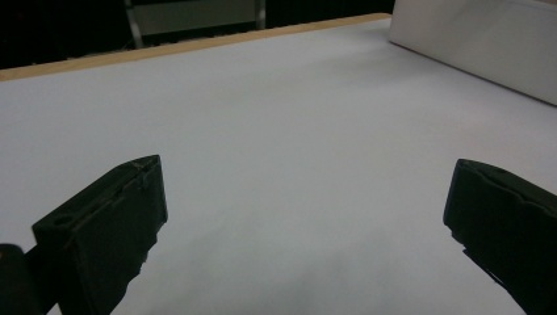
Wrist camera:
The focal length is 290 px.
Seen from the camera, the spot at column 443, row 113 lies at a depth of 30 centimetres.
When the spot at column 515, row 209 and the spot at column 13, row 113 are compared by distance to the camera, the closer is the spot at column 515, row 209.
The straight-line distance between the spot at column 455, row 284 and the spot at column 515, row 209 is 12 centimetres.
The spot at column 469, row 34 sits 37 centimetres from the camera.
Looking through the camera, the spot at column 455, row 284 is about 16 centimetres away.
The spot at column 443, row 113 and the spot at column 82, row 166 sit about 34 centimetres from each other.
